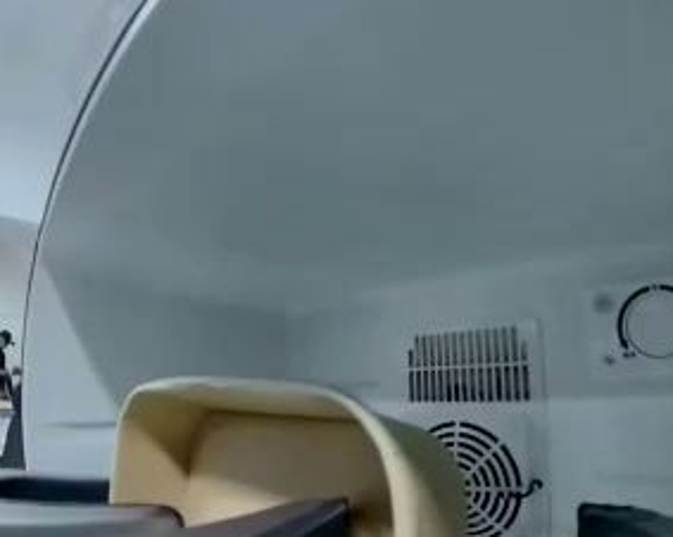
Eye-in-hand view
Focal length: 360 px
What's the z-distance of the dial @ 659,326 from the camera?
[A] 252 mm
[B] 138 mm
[B]
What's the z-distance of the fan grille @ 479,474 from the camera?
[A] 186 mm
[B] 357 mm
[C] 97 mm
[A]
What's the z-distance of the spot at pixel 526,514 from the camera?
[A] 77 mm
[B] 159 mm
[B]
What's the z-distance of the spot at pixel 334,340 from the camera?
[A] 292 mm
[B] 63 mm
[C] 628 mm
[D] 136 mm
[A]
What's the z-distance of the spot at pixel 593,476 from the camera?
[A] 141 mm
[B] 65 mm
[A]
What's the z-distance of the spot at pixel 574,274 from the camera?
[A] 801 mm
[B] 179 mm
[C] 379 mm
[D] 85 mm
[B]
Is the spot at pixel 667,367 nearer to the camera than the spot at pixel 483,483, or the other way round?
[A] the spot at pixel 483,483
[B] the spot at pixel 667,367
[B]
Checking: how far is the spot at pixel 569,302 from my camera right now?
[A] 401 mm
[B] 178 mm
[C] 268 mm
[B]
